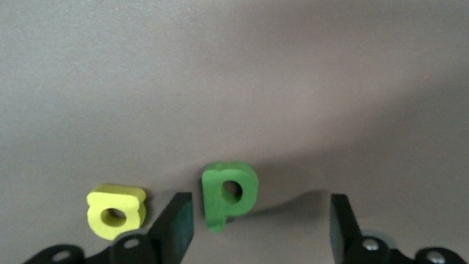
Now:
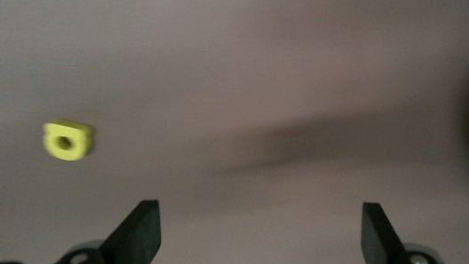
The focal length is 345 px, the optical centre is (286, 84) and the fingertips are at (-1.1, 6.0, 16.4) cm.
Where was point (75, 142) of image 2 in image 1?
[126, 213]
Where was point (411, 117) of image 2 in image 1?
out of view
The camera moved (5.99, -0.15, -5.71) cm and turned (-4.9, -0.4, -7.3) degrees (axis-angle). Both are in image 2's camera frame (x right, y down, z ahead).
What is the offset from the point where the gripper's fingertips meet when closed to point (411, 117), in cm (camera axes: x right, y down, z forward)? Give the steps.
In image 1: out of view, so can't triangulate
Estimated depth: about 21.0 cm
Right of the camera = (x - centre x) * depth / focal length = (411 - 286) * 21.0 / 345 = 7.6 cm
Down from the camera = (y - centre y) * depth / focal length = (117 - 84) * 21.0 / 345 = 2.0 cm
From the fingertips = (right, down, depth) - fingertips = (7.6, 2.0, 21.0) - (-1.1, 6.0, 16.4) = (8.7, -4.0, 4.6) cm
Between the fingers? no
